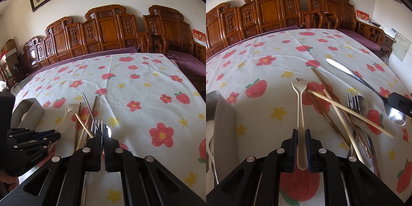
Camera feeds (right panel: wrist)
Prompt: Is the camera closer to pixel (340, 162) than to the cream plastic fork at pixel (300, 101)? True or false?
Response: true

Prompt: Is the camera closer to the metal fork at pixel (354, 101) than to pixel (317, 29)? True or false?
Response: true

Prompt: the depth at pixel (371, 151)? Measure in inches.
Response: 4.6

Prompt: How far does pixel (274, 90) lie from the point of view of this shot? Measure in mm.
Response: 174

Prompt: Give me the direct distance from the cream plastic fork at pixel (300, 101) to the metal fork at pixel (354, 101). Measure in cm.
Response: 8.9

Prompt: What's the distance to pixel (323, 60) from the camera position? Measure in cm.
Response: 23.7

